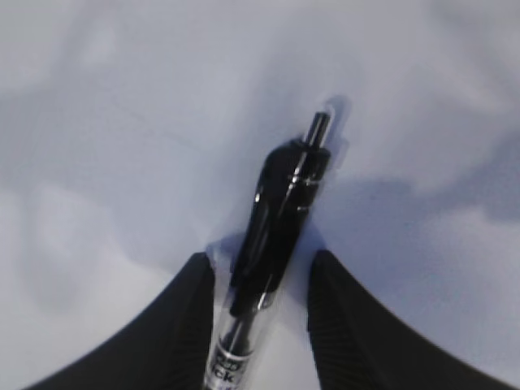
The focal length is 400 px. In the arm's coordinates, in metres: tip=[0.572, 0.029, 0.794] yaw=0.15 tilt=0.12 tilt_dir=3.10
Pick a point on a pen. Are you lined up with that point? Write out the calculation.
Pen: pixel (293, 170)
Going straight down, the gripper lands at: (257, 262)
Error right in the picture: about 0.009 m
Error up in the picture: about 0.035 m
Picture right, in the arm's axes = (cos(yaw), sin(yaw)) = (cos(0.15), sin(0.15)) = (0.989, 0.149)
Picture up, in the arm's axes = (-sin(yaw), cos(yaw)) = (-0.149, 0.989)
Move = error right * picture right + error up * picture up = 0.009 * (0.989, 0.149) + 0.035 * (-0.149, 0.989) = (0.004, 0.036) m
Target = tip + move = (0.572, 0.029) + (0.004, 0.036) = (0.576, 0.065) m
Distance to move = sqrt(0.004^2 + 0.036^2) = 0.036 m
Lined up (within 0.02 m)? 0.036 >= 0.02, so no
